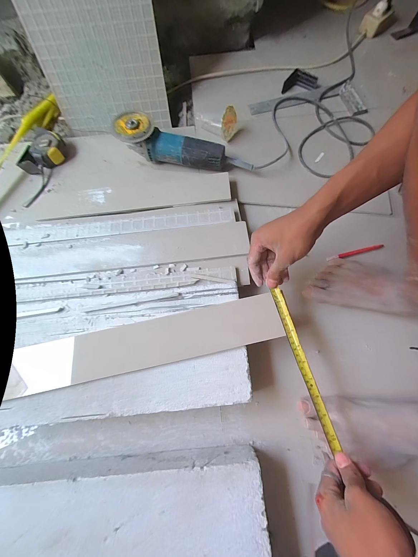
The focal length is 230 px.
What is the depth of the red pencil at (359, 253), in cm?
50.5
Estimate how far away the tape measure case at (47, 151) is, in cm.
59.9
